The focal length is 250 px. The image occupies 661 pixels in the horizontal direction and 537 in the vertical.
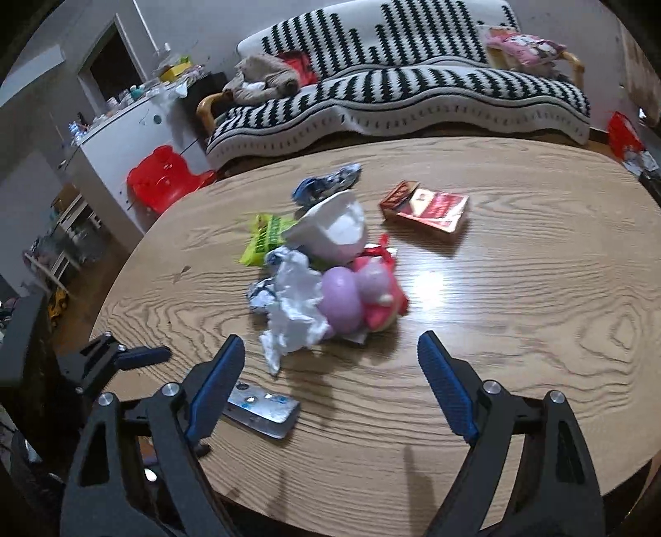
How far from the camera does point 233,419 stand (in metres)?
0.19

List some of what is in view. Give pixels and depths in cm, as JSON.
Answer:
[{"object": "red stool", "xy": [163, 178], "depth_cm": 103.9}, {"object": "white cup", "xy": [335, 231], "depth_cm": 20.0}, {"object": "striped sofa", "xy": [413, 95], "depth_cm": 64.8}, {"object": "pink packet", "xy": [382, 298], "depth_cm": 17.4}, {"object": "red box", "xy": [428, 209], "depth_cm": 24.4}]

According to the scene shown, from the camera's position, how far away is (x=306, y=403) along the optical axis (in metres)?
0.18

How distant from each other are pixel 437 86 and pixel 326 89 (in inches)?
15.92

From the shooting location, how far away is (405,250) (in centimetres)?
25.1

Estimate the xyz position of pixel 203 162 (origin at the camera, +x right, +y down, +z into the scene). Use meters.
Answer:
(-0.867, -0.730, 1.441)

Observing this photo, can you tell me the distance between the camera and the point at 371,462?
0.457 ft

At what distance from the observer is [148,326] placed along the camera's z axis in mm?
300

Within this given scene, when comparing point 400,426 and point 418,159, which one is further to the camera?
point 418,159

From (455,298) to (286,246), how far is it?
0.15m

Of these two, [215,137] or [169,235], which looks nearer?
[169,235]

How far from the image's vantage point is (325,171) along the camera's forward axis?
0.40 m

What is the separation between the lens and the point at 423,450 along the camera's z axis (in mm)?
134

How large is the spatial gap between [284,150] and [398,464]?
3.228ft

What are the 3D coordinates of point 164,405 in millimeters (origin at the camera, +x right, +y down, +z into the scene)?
(-54, 44, 60)

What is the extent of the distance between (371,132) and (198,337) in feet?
2.64

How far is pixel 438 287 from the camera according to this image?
0.21 metres

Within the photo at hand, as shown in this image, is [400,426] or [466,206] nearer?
[400,426]
